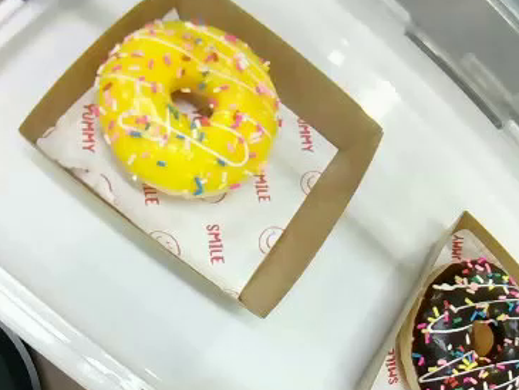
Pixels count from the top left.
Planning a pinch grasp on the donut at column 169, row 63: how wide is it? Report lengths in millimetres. 88 mm
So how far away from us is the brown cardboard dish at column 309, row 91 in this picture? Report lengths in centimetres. 27 cm
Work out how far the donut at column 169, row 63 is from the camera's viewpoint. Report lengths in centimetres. 24 cm
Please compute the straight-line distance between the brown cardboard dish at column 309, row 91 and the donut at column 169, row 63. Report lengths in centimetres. 8 cm
